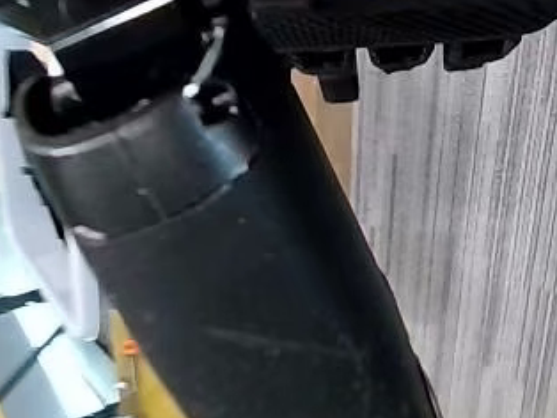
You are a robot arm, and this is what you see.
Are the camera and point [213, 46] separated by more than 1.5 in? yes
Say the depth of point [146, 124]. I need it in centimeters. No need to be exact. 7
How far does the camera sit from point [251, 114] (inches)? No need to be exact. 3
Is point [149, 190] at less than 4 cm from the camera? no
